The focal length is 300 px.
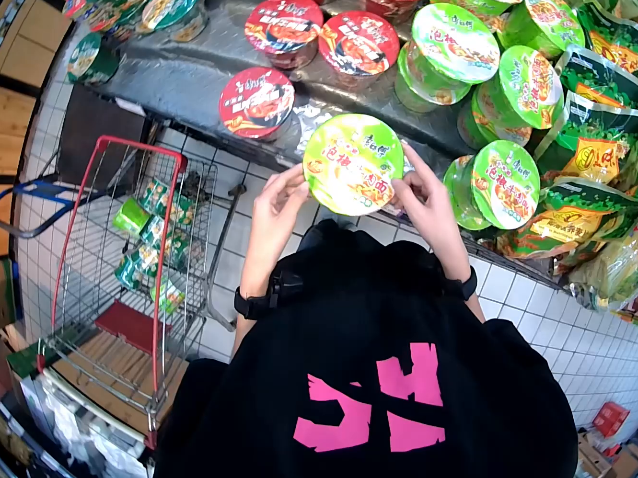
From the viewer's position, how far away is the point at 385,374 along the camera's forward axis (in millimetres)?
254

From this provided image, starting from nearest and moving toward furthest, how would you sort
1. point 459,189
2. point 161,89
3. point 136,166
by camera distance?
point 459,189 < point 161,89 < point 136,166

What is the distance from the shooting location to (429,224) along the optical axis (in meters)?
0.340

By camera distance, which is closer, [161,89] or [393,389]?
[393,389]

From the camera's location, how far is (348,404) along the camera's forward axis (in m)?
0.229

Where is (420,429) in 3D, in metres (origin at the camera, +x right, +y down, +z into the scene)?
(0.076, 0.151, 0.186)

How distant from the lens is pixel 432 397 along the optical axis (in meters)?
0.207

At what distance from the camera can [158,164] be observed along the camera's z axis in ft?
3.260

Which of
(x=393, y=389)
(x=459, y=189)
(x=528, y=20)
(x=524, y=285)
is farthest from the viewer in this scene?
(x=524, y=285)

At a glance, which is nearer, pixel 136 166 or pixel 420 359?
pixel 420 359

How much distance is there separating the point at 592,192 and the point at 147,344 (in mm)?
1195

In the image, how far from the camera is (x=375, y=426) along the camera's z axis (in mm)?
201

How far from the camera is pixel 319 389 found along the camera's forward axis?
0.244 meters

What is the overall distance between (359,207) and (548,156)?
1.109ft

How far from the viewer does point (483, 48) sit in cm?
30.0

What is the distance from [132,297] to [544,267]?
55.72 inches

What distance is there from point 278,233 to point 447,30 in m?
0.357

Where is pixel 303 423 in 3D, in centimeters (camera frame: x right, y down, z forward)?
(-1.5, 15.2, 20.9)

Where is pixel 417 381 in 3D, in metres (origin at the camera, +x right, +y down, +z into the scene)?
(0.085, 0.127, 0.229)

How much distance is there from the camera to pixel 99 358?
689 millimetres

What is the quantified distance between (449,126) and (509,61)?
0.221 meters

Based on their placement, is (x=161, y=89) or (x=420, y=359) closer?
(x=420, y=359)

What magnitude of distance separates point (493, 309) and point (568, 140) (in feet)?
5.000
